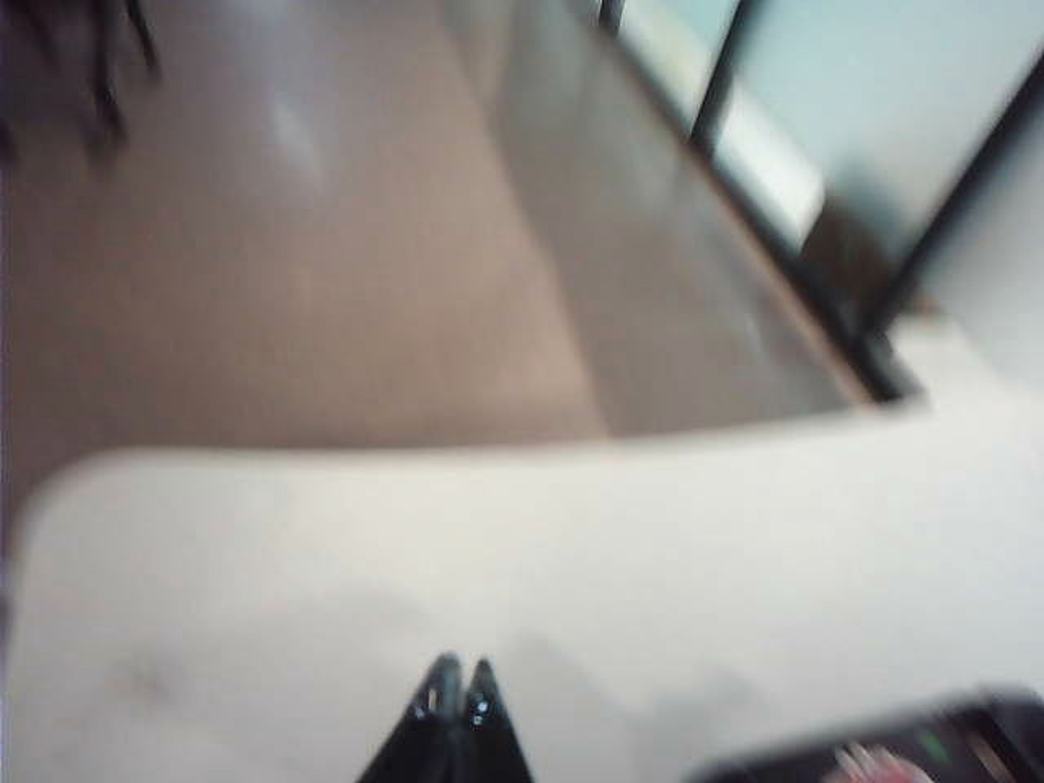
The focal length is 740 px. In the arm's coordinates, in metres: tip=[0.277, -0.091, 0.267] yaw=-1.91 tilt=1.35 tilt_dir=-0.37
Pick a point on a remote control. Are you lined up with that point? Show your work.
Remote control: at (990, 756)
Spot straight below the gripper: below the image
Error right in the image ≈ 0.262 m
Error up in the image ≈ 0.104 m
Image right, in the arm's axes = (cos(yaw), sin(yaw)) = (cos(-1.91), sin(-1.91)) = (-0.333, -0.943)
Image up, in the arm's axes = (-sin(yaw), cos(yaw)) = (0.943, -0.333)
Move = error right × image right + error up × image up = 0.262 × (-0.333, -0.943) + 0.104 × (0.943, -0.333) = (0.011, -0.282) m
Goal = tip + move = (0.277, -0.091) + (0.011, -0.282) = (0.288, -0.373) m
Length of the move = √(0.011² + (-0.282)²) = 0.282 m
Lined up (within 0.02 m)? 0.282 ≥ 0.02, so no
